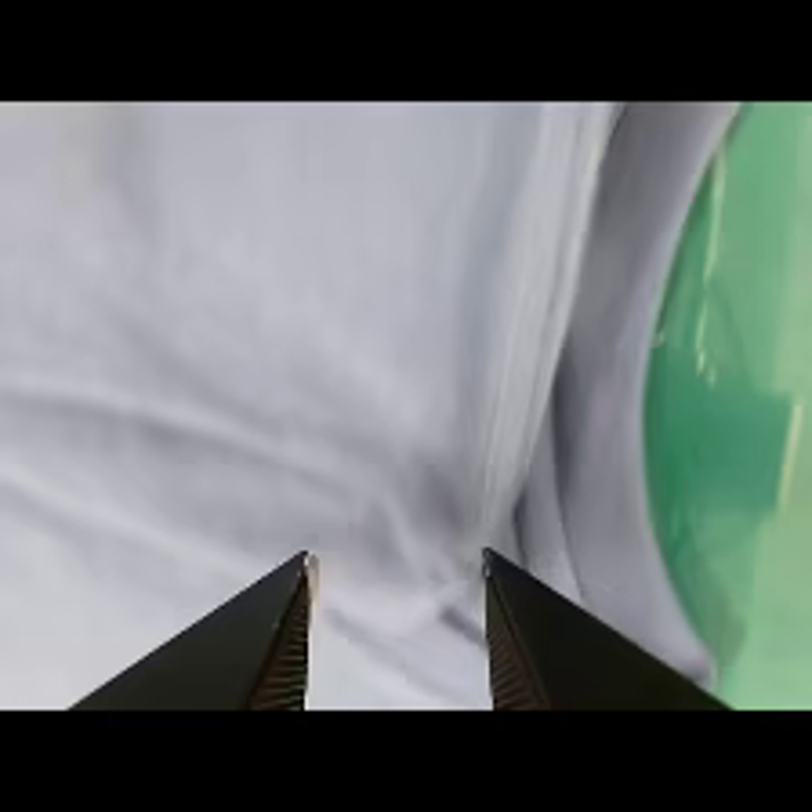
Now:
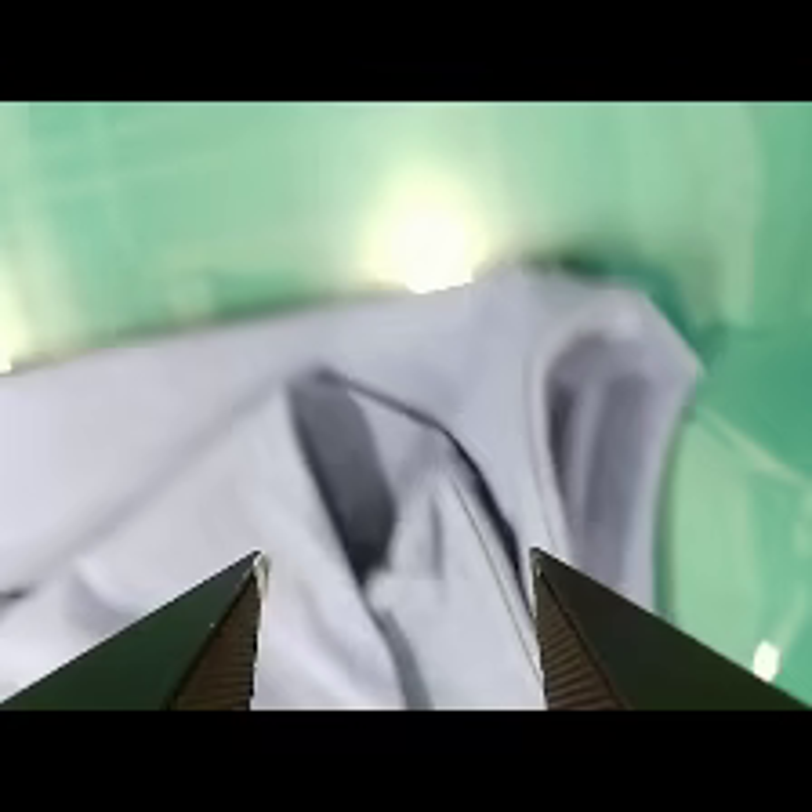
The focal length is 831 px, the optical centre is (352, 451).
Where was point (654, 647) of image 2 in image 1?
on the gripper
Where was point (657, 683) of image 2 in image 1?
on the gripper
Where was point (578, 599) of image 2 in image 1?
on the gripper
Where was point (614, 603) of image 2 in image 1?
on the gripper
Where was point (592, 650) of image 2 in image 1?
on the gripper
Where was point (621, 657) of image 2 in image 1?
on the gripper
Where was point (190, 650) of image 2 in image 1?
on the gripper
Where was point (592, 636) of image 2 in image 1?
on the gripper
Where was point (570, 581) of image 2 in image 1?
on the gripper
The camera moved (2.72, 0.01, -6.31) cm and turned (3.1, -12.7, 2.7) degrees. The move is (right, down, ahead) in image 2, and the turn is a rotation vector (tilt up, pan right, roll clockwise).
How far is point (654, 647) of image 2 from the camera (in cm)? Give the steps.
Match in image 1: it moves with the camera, so can't triangulate
Depth by eye ≈ 12.3 cm
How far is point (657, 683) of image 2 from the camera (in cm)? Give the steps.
Match in image 1: it moves with the camera, so can't triangulate
Depth by eye ≈ 11.3 cm
